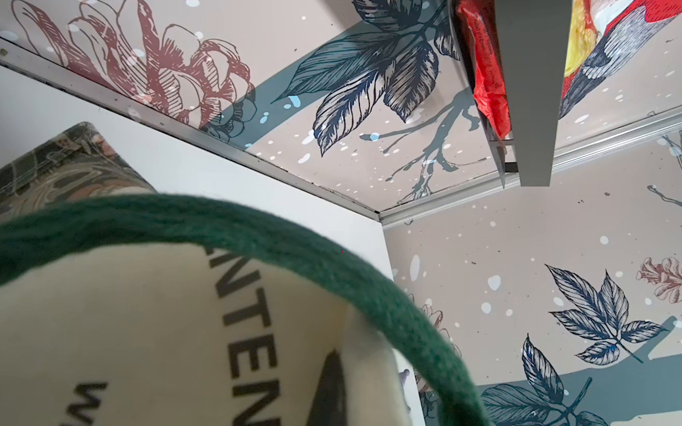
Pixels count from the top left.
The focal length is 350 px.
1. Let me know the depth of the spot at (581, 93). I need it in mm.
Maybe 599 mm.
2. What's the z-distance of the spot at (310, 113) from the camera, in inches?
It's 20.1 in away.
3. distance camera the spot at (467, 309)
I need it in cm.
I'd estimate 89.7 cm.
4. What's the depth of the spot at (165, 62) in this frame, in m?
Somewhere near 0.360 m.
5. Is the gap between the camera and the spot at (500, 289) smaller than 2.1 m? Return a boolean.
True
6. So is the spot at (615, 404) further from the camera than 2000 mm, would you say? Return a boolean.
False
